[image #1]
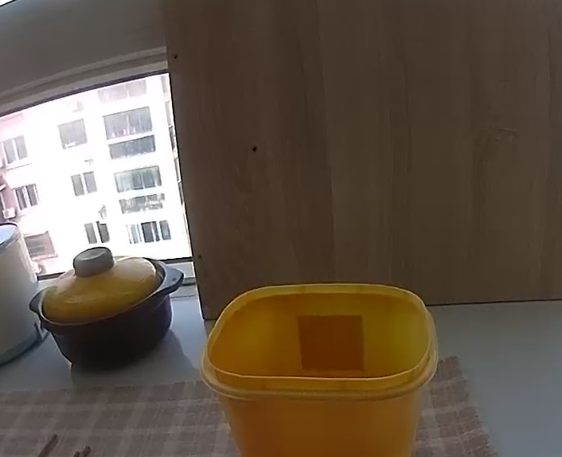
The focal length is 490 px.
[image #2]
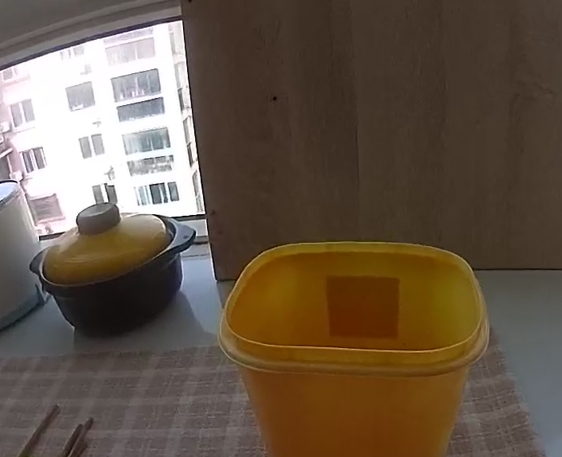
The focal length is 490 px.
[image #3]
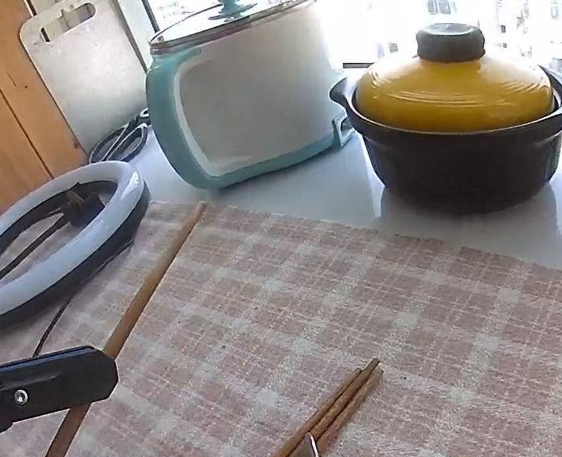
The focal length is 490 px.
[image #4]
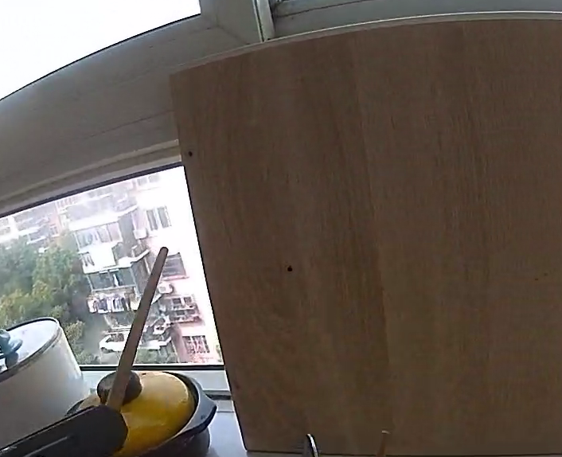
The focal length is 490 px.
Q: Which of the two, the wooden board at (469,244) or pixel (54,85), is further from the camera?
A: pixel (54,85)
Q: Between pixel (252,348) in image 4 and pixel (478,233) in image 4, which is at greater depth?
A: pixel (252,348) in image 4
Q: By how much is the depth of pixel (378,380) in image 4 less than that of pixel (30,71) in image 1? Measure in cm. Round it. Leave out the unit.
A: 13
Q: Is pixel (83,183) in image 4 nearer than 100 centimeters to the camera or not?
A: yes
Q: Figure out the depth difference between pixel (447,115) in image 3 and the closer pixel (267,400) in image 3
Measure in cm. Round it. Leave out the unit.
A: 4
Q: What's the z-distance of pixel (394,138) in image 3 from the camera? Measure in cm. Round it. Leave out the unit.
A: 31
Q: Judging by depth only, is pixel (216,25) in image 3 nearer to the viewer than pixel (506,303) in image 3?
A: no
